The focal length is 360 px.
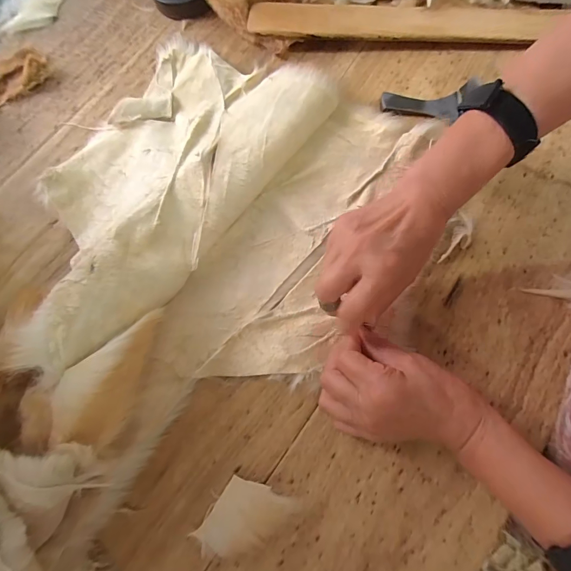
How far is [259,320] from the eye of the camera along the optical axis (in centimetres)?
33.8

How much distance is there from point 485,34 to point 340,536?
0.564 metres

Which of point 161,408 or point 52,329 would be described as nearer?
point 52,329

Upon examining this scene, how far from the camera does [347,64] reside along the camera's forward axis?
44.0cm

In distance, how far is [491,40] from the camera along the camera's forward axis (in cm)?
41.6

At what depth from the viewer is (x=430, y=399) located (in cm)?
25.9

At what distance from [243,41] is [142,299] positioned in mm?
363

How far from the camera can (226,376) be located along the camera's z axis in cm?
33.9

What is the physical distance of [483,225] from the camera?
35.7 centimetres

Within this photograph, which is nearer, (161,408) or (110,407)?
(110,407)

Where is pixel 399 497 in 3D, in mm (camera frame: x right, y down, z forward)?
(94, 171, 299)

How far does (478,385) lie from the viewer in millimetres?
316

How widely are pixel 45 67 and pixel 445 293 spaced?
21.85 inches

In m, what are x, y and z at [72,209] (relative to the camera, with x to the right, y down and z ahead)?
(-0.225, -0.083, 0.397)

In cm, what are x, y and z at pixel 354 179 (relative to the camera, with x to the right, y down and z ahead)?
(7.6, -11.5, 38.0)

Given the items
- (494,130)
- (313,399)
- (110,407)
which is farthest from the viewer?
(313,399)

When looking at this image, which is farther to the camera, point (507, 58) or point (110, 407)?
point (507, 58)

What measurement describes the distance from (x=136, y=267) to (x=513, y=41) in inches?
20.10

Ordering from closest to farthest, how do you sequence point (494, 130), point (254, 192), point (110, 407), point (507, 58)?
point (494, 130) < point (110, 407) < point (254, 192) < point (507, 58)

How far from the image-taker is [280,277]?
0.357 meters

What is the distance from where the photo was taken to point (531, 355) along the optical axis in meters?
0.318

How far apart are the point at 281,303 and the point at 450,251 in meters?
0.177

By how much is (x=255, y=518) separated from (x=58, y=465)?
5.93 inches
